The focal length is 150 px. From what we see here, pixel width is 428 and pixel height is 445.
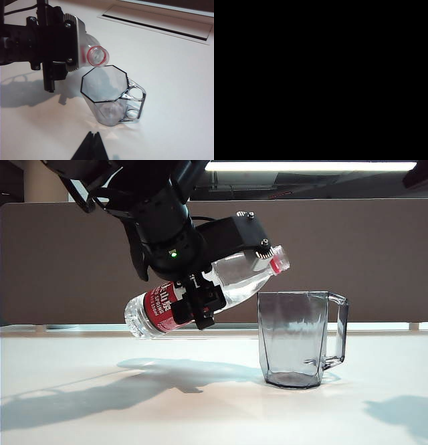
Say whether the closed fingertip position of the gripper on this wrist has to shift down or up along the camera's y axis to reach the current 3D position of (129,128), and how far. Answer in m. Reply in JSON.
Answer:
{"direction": "down", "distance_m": 0.058}

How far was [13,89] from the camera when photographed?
0.391 metres

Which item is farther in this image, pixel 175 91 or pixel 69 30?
pixel 175 91

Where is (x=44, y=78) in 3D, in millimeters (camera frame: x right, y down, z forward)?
(-111, -1, 264)

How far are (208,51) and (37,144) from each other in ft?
1.556

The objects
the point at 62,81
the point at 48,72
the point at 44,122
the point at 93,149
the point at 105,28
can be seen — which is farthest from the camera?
the point at 105,28

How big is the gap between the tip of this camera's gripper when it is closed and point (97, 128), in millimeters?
216

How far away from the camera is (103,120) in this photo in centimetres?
28.2

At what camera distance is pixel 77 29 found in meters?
0.204

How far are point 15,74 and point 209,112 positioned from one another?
48.3 centimetres

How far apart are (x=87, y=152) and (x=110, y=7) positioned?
650 mm

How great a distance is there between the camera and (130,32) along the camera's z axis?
0.507 m

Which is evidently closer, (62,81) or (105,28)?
(62,81)

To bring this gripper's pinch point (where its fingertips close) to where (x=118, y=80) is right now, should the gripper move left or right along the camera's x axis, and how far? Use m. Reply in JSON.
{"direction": "right", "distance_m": 0.027}

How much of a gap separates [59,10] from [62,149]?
0.244m

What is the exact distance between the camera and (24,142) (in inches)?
11.76

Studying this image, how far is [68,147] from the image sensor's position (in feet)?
0.932

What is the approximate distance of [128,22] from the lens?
0.552 meters

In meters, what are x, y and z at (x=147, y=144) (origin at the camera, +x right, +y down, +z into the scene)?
(0.070, 0.117, 0.276)

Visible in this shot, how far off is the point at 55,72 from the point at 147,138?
0.206 metres

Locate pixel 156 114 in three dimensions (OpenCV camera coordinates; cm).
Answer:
(9.7, 7.2, 31.1)

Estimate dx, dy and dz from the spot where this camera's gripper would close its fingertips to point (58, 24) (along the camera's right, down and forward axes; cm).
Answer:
(-6.2, -11.4, 11.7)

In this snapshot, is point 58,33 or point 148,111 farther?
point 148,111

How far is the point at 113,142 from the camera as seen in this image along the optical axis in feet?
0.929

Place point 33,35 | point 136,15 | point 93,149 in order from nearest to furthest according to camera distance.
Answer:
point 93,149 → point 33,35 → point 136,15

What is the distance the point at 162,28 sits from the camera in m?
0.506

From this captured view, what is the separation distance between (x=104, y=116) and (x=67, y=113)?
0.106 m
